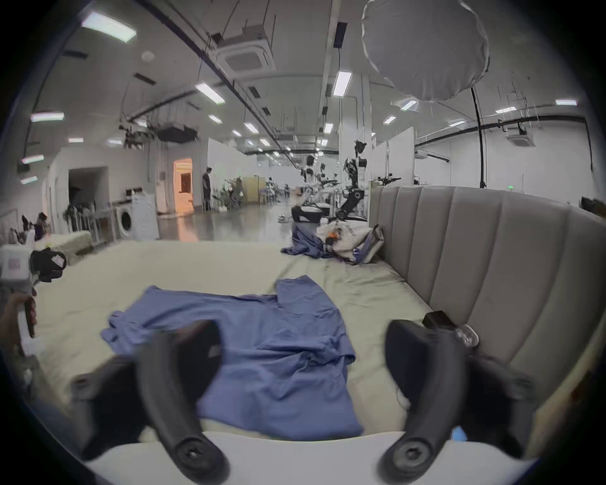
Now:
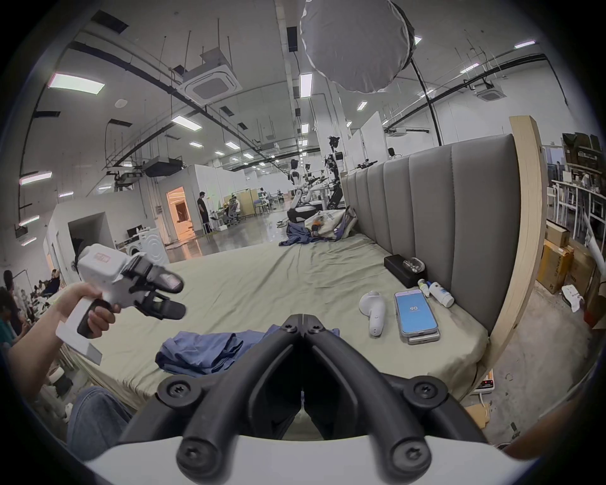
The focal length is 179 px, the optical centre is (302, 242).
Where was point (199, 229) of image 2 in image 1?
[198, 205]
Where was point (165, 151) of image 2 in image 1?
[183, 118]
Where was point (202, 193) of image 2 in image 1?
[209, 169]
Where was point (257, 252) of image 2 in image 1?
[253, 255]
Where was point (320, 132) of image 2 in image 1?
[343, 136]
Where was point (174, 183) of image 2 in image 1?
[184, 152]
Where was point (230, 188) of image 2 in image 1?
[238, 170]
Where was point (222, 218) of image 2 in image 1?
[223, 199]
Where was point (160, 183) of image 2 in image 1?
[170, 149]
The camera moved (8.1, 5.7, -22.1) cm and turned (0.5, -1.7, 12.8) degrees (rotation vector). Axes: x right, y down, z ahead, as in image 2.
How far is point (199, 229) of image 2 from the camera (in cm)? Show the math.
Match in image 1: (198, 205)
Lens distortion: too large to triangulate
Depth by eye ≈ 661.4 cm
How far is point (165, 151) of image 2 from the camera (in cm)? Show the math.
Match in image 1: (183, 118)
Lens distortion: too large to triangulate
Depth by eye ≈ 528.2 cm
